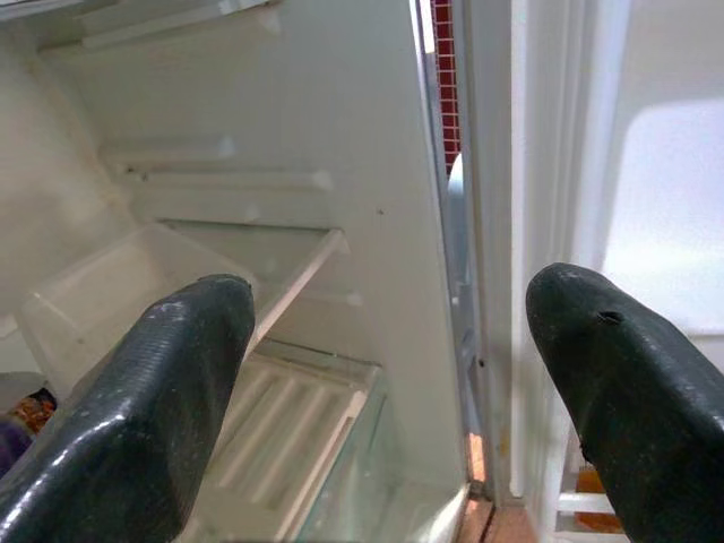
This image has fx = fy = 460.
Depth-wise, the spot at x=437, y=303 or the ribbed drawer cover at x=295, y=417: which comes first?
spot at x=437, y=303

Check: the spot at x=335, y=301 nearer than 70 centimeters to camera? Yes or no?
Yes

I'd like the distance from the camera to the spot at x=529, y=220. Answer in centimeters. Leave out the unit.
29.3

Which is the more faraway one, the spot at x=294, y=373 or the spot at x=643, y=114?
spot at x=294, y=373

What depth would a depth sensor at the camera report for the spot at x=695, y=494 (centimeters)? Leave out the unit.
6.1

